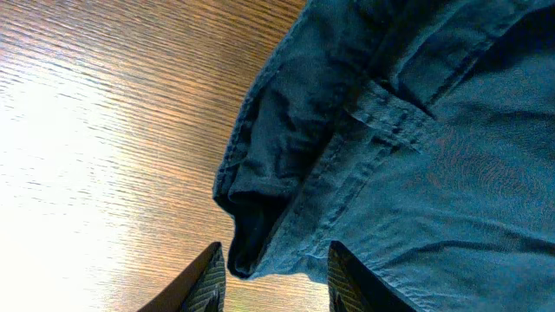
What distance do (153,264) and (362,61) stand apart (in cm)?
15.0

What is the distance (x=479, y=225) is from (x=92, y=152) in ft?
0.637

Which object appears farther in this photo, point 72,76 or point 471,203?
point 471,203

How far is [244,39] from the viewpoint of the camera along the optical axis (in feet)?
0.325

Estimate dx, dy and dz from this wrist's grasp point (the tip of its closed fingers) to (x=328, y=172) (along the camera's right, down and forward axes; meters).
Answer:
(0.023, -0.027, 0.028)

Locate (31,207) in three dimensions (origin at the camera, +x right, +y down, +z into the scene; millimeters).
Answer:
(-119, 24, 134)

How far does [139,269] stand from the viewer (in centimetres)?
16.0

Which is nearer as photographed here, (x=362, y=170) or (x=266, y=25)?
(x=266, y=25)

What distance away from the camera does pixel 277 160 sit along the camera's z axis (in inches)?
4.77

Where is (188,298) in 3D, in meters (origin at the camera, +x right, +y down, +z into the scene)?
(-0.019, 0.030, 0.060)

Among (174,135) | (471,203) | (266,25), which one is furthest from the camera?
(471,203)

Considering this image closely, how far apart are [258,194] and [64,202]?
0.093 m

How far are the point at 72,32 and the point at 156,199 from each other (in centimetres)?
7.5

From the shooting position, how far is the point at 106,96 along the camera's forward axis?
0.353 ft

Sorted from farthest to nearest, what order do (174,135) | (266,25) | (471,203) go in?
(471,203) → (174,135) → (266,25)

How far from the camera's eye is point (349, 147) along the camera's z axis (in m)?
0.118

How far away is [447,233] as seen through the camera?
6.00 inches

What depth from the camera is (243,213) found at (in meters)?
0.132

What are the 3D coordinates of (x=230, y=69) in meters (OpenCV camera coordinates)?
(-0.018, -0.032, 0.104)

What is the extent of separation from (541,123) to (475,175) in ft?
0.108

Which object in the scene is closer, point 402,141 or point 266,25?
point 266,25

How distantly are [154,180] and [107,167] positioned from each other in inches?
0.81

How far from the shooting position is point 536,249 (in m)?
0.162

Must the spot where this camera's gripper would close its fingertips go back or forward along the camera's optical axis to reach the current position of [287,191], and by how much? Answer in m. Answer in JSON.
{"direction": "forward", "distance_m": 0.033}

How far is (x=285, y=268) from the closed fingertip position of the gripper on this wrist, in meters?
0.066

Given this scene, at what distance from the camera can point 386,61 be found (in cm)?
10.2

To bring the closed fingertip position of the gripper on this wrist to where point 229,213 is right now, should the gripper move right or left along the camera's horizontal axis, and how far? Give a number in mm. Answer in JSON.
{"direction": "left", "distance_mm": 22}
